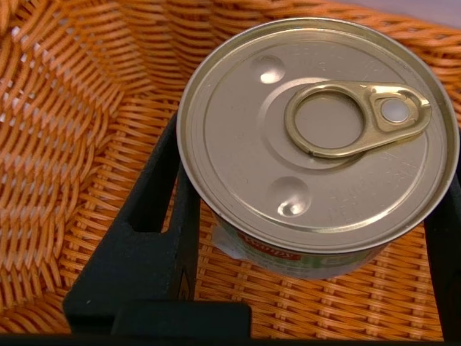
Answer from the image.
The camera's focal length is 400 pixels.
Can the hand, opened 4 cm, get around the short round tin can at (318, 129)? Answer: no
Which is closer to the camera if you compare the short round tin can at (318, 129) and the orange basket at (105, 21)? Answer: short round tin can
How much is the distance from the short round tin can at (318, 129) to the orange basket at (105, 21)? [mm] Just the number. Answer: 157
